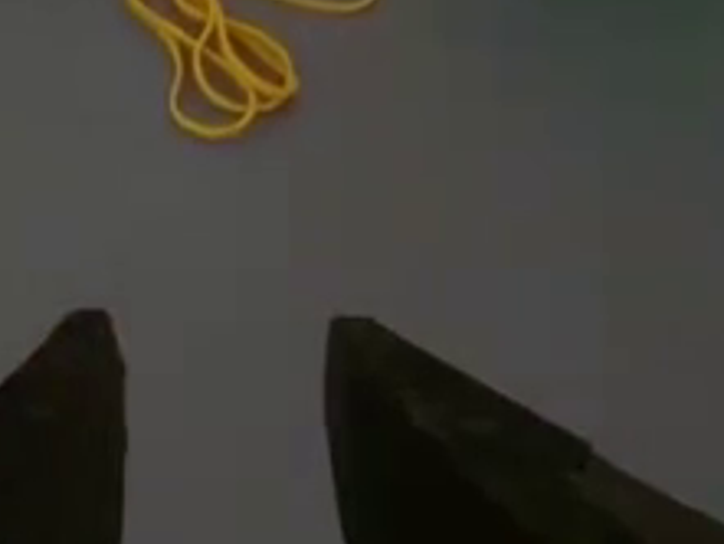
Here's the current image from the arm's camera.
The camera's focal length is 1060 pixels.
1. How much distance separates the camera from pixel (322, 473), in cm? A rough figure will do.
I'd say 26 cm.
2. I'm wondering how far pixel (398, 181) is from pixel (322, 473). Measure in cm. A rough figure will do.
Around 10 cm, point to point.
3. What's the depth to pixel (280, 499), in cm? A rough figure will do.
About 26 cm.
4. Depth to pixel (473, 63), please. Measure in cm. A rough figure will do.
It's roughly 38 cm from the lens.
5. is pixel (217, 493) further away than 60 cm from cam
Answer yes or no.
No.
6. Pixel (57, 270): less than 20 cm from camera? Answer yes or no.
No.
